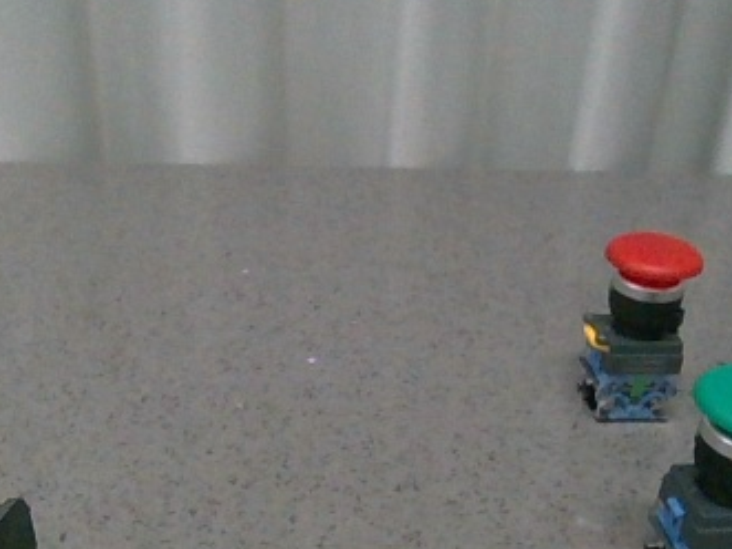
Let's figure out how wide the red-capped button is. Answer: about 3.6 centimetres
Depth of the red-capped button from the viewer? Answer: about 35.8 centimetres
